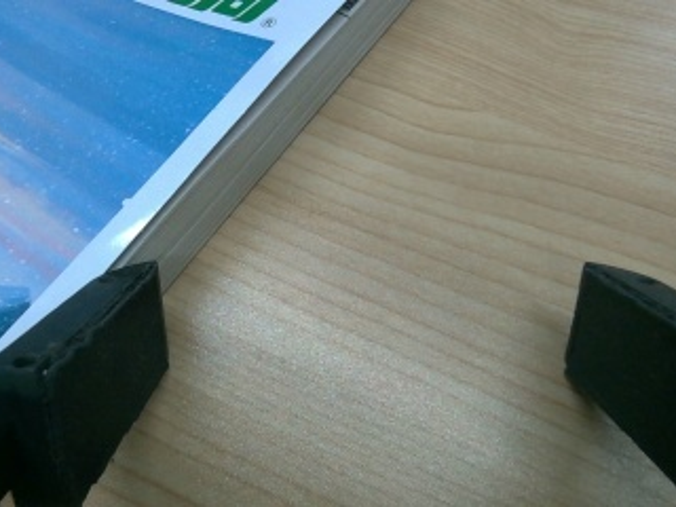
Can you tell me which is farther away, the point at column 360, row 170 or the point at column 55, row 279? the point at column 360, row 170
Can you tell me which is farther away, the point at column 415, row 400 or the point at column 668, row 311? the point at column 415, row 400
Can you tell me which is farther away, the point at column 343, row 305 or the point at column 603, row 372? the point at column 343, row 305
How far back from the lens is the point at column 451, row 370 (centimetres)? around 9.9 cm
Say how far the point at column 343, row 305 is from the point at column 668, row 311. In centimetres, please. around 6.1 cm
distance from the point at column 55, row 279 to the point at column 603, row 372 (centimetres)? around 9.8 cm
